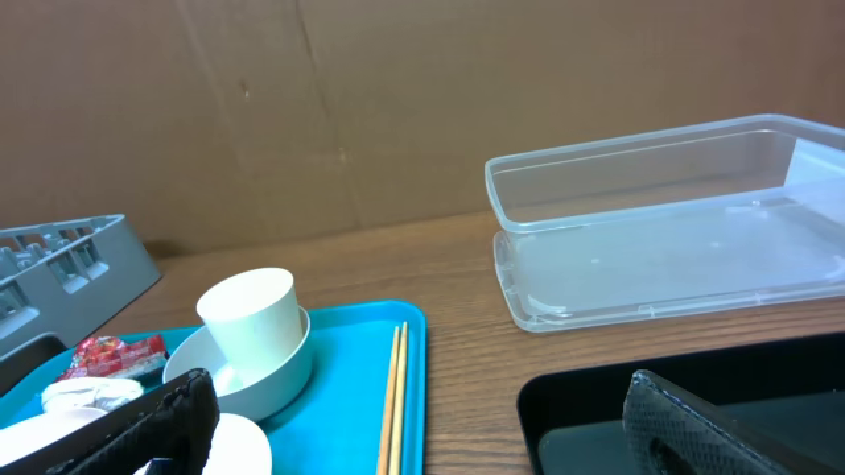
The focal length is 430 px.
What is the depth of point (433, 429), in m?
0.306
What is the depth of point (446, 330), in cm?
40.2
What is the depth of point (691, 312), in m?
0.358
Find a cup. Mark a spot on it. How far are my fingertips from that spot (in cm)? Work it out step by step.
Where the fingertips would meet: at (417, 393), depth ≈ 9.5 cm
Cup: at (247, 308), depth ≈ 34.1 cm
Forward = object depth − fingertip depth = 34.1 − 9.5 = 24.6 cm
Right of the fingertips ≈ -13.6 cm
Down from the fingertips ≈ 2.3 cm
Total distance = √(forward² + right² + down²) = √(24.6² + (-13.6)² + 2.3²) = 28.2 cm
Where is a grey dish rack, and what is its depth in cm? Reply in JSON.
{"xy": [77, 268], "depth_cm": 51.7}
